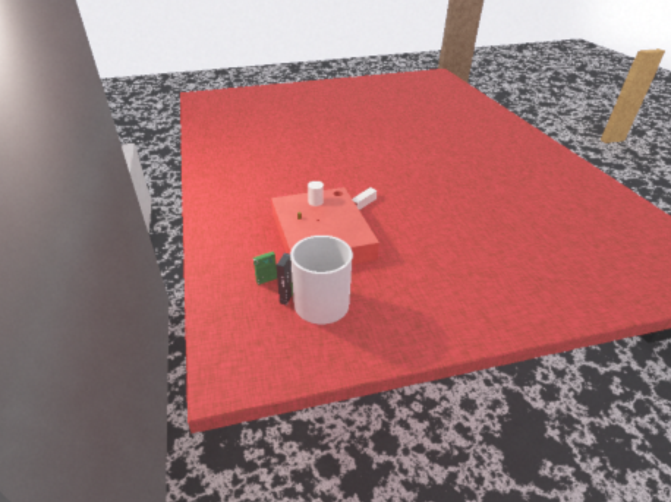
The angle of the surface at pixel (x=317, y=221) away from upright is 90°.
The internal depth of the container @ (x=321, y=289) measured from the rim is 105 mm.
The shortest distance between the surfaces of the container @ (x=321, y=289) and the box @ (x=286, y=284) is 7 mm.
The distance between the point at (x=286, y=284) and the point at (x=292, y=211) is 217 mm.
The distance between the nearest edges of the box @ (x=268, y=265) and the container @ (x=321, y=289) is 54 mm.
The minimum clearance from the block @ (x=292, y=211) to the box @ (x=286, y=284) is 44 mm.
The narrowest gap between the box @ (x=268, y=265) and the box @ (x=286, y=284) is 37 mm.
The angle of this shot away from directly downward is 52°.
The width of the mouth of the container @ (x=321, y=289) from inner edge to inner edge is 86 mm.
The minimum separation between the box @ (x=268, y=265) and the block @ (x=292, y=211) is 30 mm.
